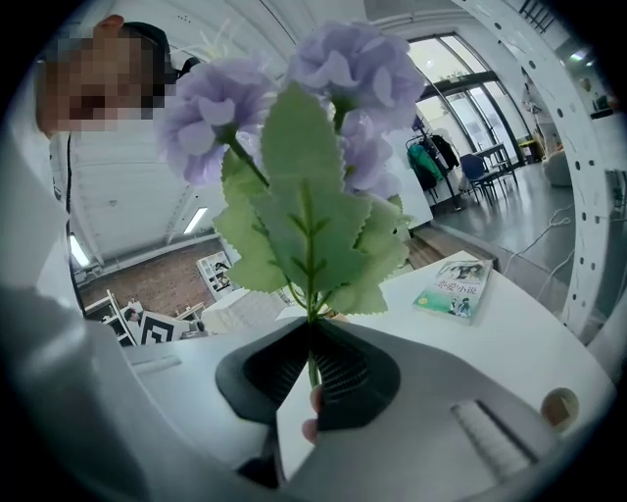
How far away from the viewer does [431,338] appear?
214mm

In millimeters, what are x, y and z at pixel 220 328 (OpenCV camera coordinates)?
(-1066, 951, 1421)

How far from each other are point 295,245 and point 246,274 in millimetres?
42

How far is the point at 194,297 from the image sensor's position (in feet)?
11.750

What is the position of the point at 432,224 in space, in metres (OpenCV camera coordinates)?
(2.123, -0.402, 2.215)

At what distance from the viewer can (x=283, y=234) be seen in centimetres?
8.3

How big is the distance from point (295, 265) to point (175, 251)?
212.93 inches

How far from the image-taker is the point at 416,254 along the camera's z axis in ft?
6.118

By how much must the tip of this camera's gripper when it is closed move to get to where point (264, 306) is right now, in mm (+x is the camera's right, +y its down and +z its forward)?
(-540, 610, 1428)

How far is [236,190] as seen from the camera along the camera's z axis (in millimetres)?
82

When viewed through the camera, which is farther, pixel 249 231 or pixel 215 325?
pixel 215 325

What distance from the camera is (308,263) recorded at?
90 mm

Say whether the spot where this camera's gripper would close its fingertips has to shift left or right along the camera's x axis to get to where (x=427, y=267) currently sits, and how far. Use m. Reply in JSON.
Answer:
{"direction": "right", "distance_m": 0.394}

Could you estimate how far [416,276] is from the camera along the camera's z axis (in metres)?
0.416

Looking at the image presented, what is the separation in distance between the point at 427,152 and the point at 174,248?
21.527 ft

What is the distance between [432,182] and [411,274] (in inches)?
118.25

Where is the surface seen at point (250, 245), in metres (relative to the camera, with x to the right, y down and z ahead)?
(-0.041, -0.001, 0.091)

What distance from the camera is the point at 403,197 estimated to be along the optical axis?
2438mm

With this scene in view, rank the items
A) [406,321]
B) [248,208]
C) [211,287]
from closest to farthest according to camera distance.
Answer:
[248,208]
[406,321]
[211,287]

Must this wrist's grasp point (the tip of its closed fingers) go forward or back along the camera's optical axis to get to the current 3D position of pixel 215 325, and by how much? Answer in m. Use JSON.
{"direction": "forward", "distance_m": 1.350}

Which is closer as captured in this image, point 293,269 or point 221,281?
point 293,269

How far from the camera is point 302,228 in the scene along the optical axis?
80 millimetres

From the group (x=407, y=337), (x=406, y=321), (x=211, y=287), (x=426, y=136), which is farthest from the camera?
(x=211, y=287)

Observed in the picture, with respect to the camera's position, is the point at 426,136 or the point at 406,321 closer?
the point at 406,321

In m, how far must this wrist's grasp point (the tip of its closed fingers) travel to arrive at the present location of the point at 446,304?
0.338

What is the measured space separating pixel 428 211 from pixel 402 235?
0.683 metres

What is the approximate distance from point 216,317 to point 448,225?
3.355 m
